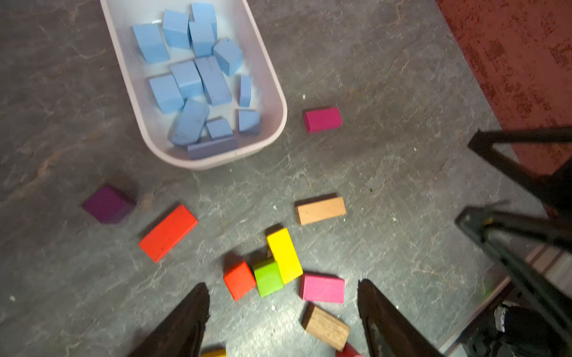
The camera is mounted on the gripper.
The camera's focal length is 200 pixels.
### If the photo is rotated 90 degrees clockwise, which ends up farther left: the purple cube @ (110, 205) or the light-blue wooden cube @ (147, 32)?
The purple cube

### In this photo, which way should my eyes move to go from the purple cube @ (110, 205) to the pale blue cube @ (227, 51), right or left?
Right

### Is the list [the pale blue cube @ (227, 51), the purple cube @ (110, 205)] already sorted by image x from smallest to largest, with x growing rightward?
No

